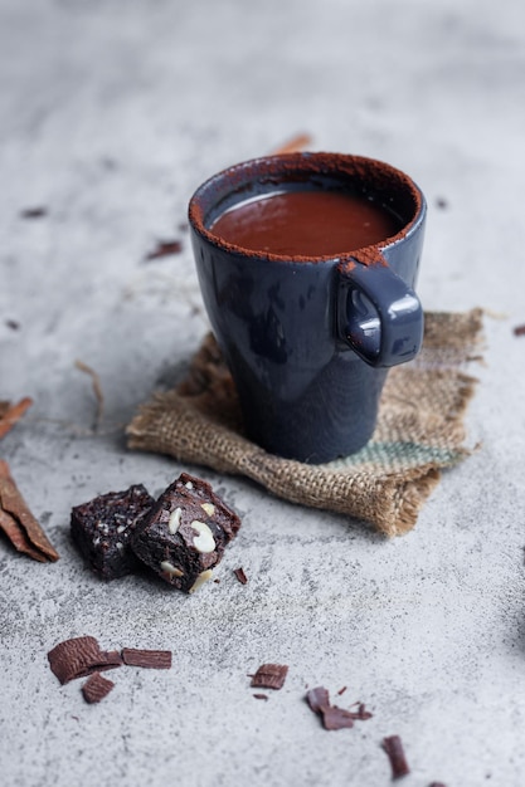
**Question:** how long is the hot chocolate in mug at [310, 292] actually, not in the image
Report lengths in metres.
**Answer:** 0.119

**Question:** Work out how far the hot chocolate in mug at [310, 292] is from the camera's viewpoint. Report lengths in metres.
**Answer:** 0.565

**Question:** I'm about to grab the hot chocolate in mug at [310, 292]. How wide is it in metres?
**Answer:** 0.080

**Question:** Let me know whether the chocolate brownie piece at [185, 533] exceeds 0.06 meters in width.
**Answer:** no

